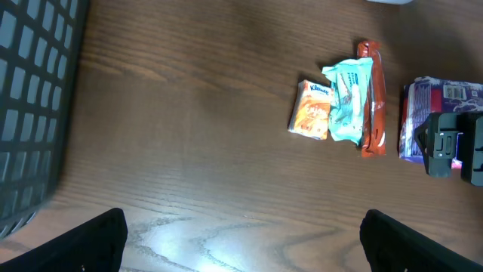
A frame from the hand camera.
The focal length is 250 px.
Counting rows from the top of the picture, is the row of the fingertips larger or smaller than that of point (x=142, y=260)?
smaller

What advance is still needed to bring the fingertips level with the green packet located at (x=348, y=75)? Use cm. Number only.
26.8

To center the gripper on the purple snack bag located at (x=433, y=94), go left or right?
right

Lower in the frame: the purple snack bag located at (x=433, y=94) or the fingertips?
the fingertips

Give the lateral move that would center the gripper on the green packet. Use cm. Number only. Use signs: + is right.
14.4

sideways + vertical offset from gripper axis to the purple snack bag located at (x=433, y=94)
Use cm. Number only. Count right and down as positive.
(26.9, 2.6)

